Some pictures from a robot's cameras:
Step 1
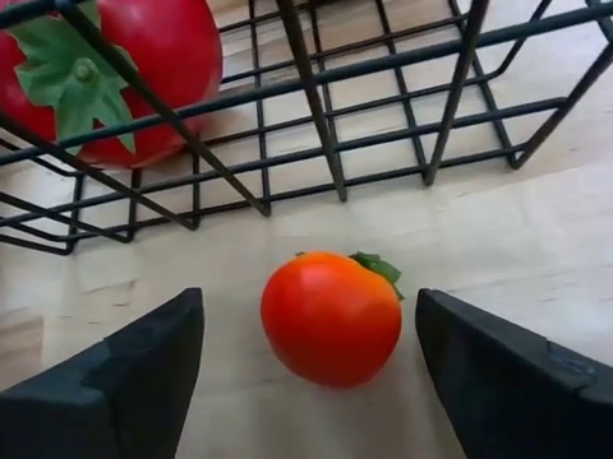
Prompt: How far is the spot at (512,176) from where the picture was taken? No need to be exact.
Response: About 13 centimeters.

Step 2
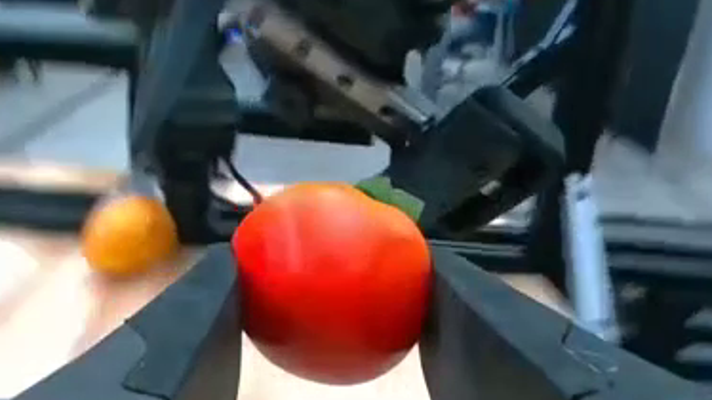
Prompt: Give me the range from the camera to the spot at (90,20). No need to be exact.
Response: About 97 centimeters.

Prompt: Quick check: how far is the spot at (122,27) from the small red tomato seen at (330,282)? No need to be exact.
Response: About 97 centimeters.

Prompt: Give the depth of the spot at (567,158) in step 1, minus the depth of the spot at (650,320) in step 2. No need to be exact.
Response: -55 centimeters.

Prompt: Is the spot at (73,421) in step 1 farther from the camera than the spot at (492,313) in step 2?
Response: No.

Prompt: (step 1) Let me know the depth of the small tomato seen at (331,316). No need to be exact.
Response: About 9 centimeters.

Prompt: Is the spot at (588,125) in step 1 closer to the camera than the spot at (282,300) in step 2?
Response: No.

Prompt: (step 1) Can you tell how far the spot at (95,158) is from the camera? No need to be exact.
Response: About 13 centimeters.

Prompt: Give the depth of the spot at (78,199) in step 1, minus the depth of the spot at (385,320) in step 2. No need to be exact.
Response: 6 centimeters.

